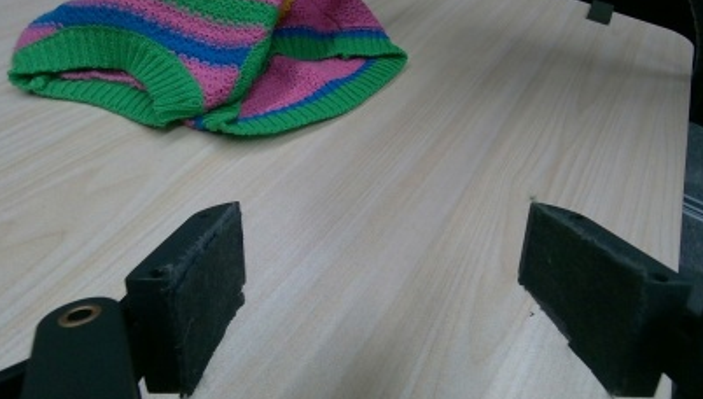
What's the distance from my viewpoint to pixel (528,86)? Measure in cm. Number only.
27.1
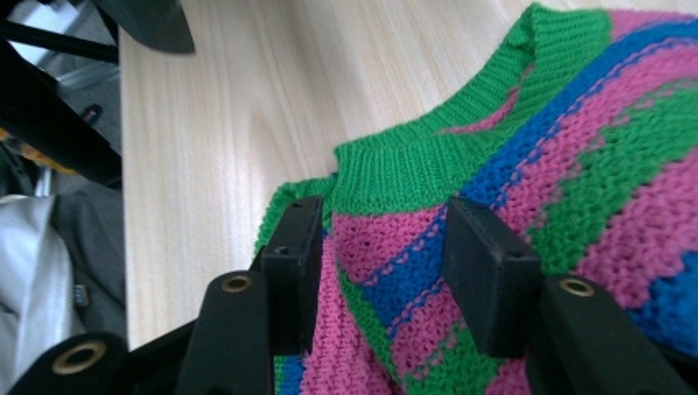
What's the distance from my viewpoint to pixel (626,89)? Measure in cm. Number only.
9.5
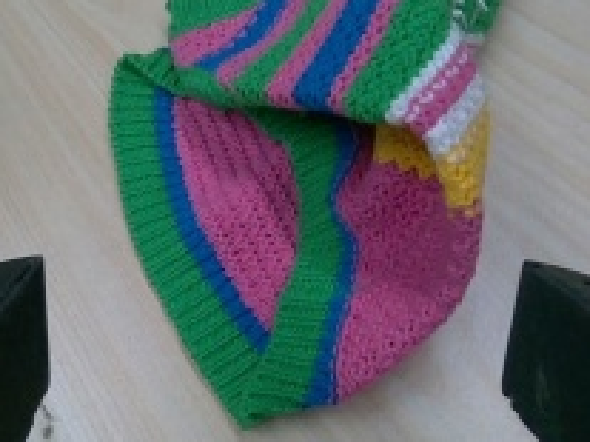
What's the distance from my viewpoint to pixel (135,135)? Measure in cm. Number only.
22.4
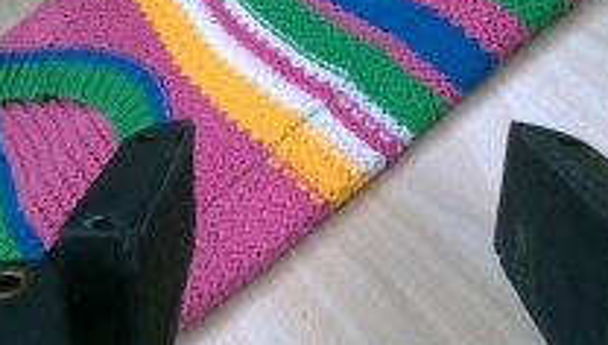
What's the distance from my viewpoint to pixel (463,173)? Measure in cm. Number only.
18.3
